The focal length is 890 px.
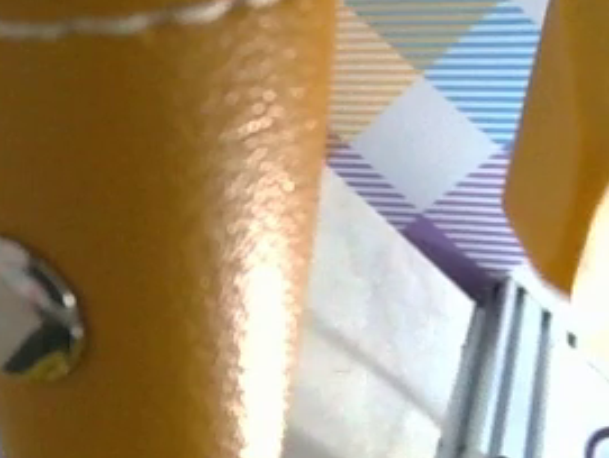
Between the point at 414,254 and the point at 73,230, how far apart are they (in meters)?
0.682

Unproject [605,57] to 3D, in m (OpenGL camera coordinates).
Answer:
(0.031, 0.018, -0.100)

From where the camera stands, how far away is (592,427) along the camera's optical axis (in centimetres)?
74.6

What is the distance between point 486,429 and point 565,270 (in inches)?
22.63

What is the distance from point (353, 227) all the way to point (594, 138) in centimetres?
59.2

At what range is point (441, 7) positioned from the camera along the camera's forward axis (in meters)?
0.709

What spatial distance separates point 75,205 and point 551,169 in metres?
0.068

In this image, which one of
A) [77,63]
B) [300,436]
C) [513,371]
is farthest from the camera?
[513,371]

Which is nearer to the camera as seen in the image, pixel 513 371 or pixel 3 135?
pixel 3 135

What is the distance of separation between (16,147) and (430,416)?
58.6 cm

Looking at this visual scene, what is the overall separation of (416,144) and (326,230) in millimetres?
153

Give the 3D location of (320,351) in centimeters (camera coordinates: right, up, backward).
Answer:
(0.8, -7.7, -56.7)

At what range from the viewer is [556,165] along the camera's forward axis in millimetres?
98

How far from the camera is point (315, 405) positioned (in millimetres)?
534

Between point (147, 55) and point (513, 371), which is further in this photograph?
point (513, 371)

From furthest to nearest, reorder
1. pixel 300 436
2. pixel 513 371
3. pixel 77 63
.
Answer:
pixel 513 371, pixel 300 436, pixel 77 63

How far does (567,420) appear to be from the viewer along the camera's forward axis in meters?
0.725

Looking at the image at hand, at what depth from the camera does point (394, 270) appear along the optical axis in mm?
686

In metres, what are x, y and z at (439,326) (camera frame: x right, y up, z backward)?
(0.097, -0.072, -0.681)

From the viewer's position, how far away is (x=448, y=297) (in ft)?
2.345

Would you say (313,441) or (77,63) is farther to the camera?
(313,441)

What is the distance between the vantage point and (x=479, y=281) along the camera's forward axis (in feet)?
2.666

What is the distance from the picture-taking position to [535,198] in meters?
0.103
